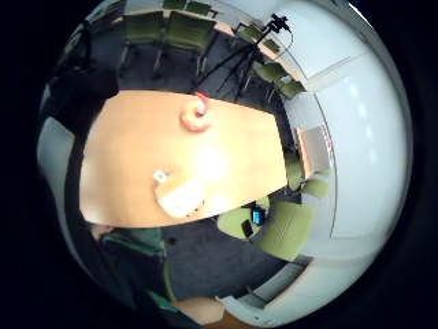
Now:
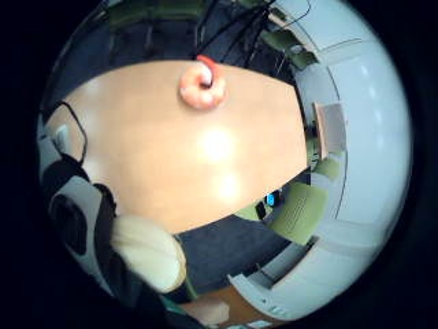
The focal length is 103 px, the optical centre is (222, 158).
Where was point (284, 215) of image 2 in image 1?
[271, 232]
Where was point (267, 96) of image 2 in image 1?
[248, 123]
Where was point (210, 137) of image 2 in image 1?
[199, 152]
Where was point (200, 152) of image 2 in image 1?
[191, 163]
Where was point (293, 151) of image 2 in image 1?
[272, 169]
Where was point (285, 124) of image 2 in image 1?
[264, 145]
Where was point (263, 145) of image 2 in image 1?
[242, 162]
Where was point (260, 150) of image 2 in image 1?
[240, 165]
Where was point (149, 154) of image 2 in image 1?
[153, 158]
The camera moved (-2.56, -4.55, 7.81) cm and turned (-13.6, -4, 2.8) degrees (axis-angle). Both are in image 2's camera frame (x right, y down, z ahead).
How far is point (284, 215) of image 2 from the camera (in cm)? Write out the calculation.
Same point in image 1: (271, 232)
Lens distortion: too large to triangulate
Depth by eye: about 77.1 cm
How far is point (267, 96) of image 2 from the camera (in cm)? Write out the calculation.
Same point in image 1: (248, 123)
Lens distortion: too large to triangulate
Depth by eye: about 33.8 cm
